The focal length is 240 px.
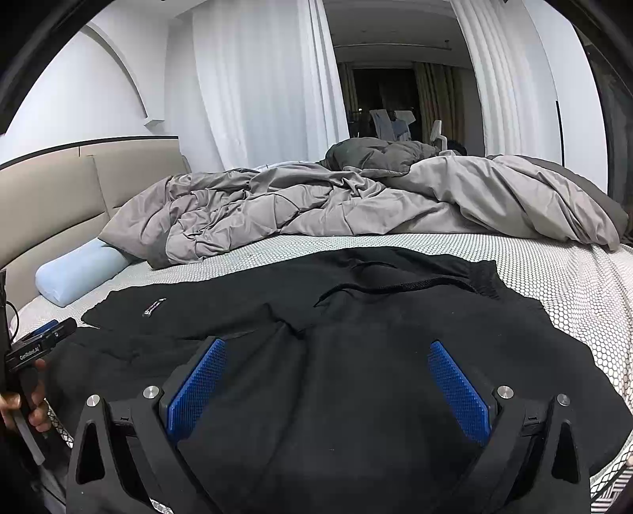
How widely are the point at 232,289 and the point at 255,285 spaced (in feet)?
0.169

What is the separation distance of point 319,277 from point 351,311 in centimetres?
12.9

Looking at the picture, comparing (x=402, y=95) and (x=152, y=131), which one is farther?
(x=402, y=95)

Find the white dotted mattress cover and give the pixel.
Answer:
(574, 276)

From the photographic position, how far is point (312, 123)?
193.0 centimetres

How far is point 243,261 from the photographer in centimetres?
64.5

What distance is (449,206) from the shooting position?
0.581 meters

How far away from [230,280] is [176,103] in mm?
2650

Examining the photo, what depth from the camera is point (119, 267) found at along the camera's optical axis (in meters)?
0.759

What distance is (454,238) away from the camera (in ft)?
1.806

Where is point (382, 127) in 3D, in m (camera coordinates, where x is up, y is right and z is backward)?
(2.340, 1.034, -3.534)

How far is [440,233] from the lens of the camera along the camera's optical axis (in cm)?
59.8

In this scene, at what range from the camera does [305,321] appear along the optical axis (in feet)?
1.110

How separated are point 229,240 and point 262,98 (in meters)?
1.918

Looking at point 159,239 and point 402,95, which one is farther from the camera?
point 402,95

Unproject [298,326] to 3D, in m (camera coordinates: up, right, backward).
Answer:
(-0.085, -0.032, -0.329)

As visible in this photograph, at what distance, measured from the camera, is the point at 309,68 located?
1638 millimetres

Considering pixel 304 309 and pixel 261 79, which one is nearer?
pixel 304 309
